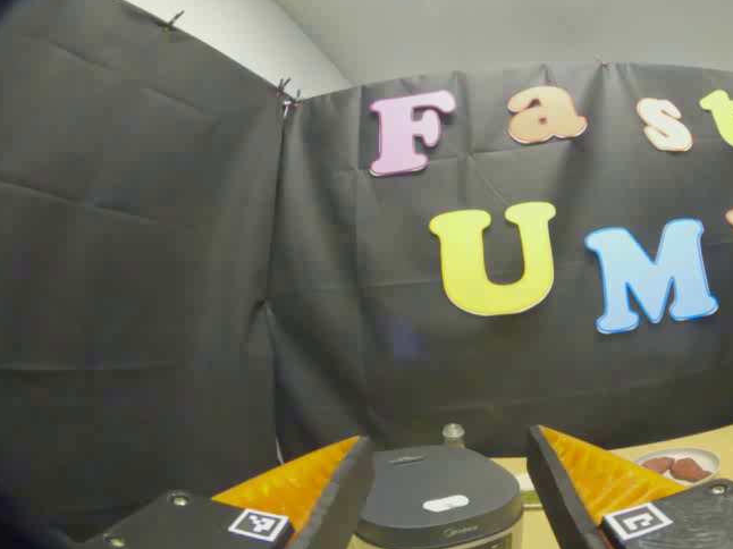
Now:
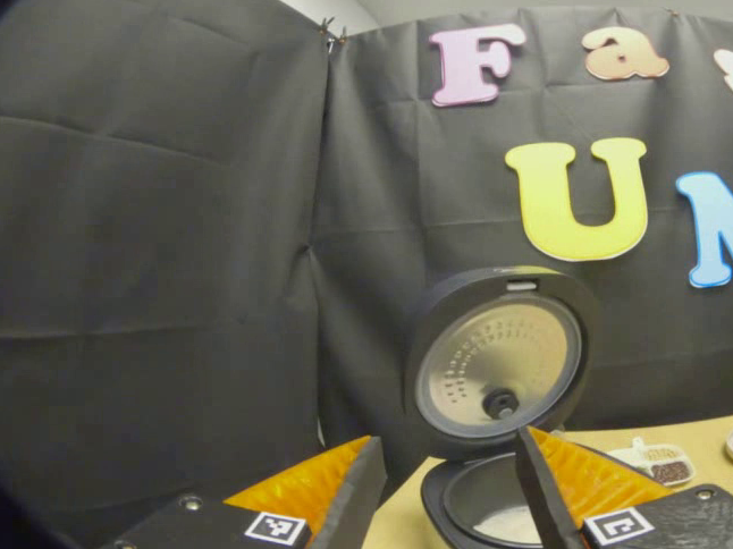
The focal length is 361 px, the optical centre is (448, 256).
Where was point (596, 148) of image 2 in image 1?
[509, 213]
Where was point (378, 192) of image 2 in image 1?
[322, 253]
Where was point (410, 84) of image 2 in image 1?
[351, 153]
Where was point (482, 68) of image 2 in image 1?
[415, 137]
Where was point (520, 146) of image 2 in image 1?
[442, 214]
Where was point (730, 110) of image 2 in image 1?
[647, 162]
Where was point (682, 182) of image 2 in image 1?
[591, 238]
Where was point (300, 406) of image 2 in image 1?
[261, 435]
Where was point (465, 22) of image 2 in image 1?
[404, 88]
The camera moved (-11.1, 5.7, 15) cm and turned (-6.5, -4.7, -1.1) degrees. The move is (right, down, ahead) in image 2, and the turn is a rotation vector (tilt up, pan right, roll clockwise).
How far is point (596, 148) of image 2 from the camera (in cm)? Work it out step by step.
Match in image 1: (509, 213)
Lens distortion: too large to triangulate
Estimated depth ≈ 80.9 cm
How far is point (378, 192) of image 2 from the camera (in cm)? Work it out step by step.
Match in image 1: (322, 253)
Lens distortion: too large to triangulate
Estimated depth ≈ 94.7 cm
